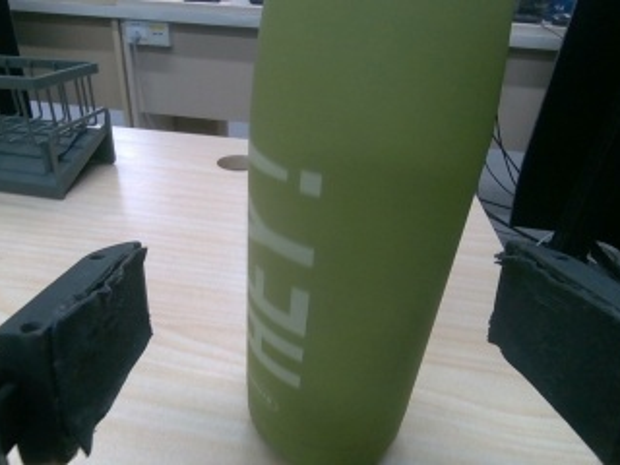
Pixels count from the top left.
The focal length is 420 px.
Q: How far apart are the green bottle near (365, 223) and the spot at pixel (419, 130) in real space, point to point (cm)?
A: 2.6 centimeters
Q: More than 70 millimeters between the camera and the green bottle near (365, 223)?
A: yes
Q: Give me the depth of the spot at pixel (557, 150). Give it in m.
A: 1.315 meters
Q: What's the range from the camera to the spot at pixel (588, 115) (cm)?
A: 125.0 centimeters
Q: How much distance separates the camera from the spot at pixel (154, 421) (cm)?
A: 18.6 centimeters
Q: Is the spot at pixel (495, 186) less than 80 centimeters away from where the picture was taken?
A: no
